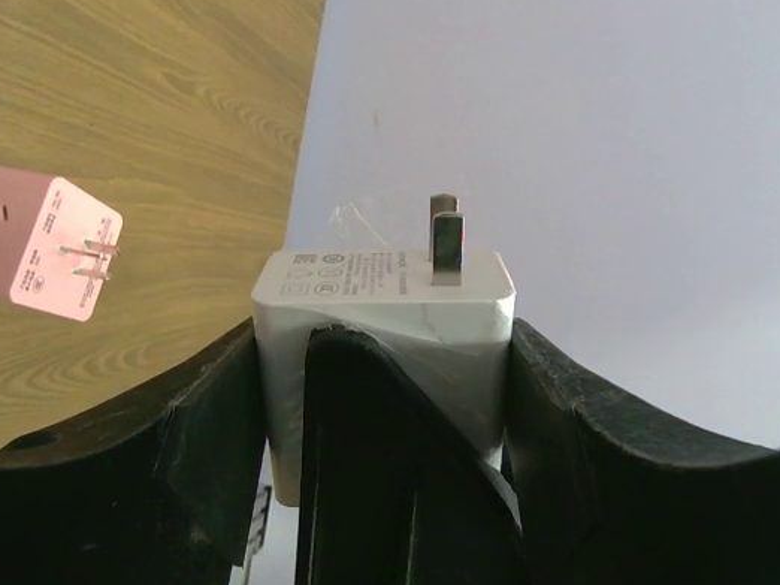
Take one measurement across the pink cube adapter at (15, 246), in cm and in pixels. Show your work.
True span ≈ 5.8 cm
Endpoints: (3, 300), (33, 172)
Span in the image = √((33 - 3)² + (300 - 172)²) = 131 px
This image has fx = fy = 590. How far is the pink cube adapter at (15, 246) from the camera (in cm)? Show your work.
Depth = focal length · true span / span in the image = 590 · 5.8 / 131 = 26.1 cm
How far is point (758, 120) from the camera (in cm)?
65.9
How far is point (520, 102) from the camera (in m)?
0.70
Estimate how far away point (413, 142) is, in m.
0.72
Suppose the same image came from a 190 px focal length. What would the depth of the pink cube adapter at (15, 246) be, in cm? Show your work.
Depth = focal length · true span / span in the image = 190 · 5.8 / 131 = 8.4 cm
